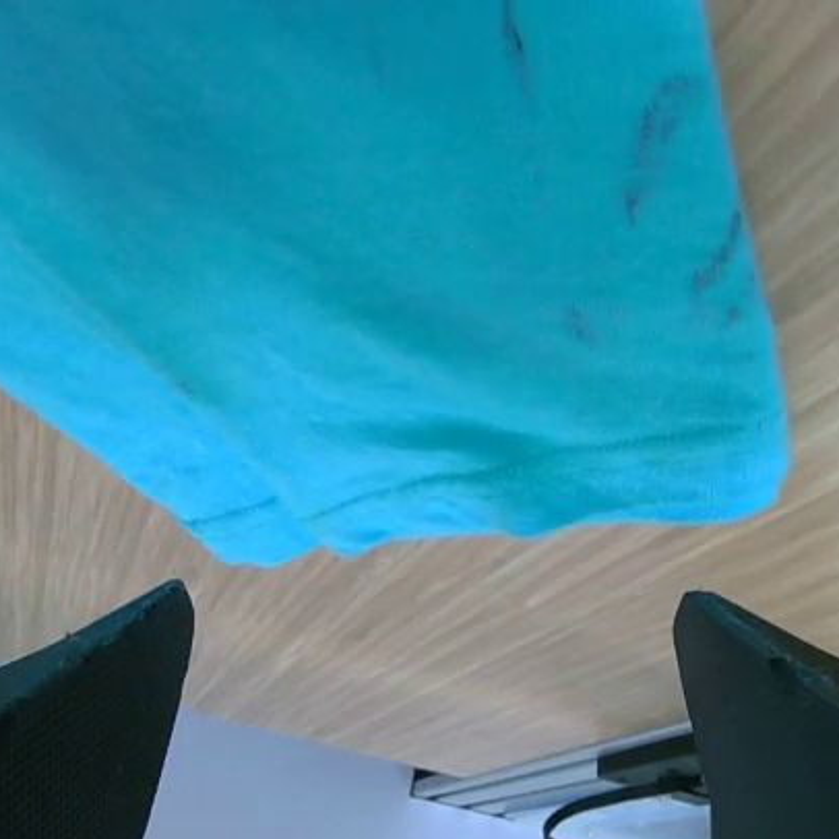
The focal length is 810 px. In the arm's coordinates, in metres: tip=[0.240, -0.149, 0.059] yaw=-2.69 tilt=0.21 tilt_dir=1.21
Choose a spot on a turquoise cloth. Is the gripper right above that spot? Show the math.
Turquoise cloth: pixel (362, 273)
Spot straight below the gripper: (475, 395)
Gap right in the image ≈ -0.022 m
Gap up in the image ≈ 0.032 m
Image right, in the arm's axes = (cos(yaw), sin(yaw)) = (cos(-2.69), sin(-2.69)) = (-0.900, -0.436)
Image up, in the arm's axes = (-sin(yaw), cos(yaw)) = (0.436, -0.900)
Move = gap right × image right + gap up × image up = -0.022 × (-0.900, -0.436) + 0.032 × (0.436, -0.900) = (0.034, -0.019) m
New position = tip + move = (0.240, -0.149) + (0.034, -0.019) = (0.274, -0.168) m
Distance to move = √(0.034² + (-0.019)²) = 0.039 m
Lined up (within 0.02 m)? 0.039 ≥ 0.02, so no
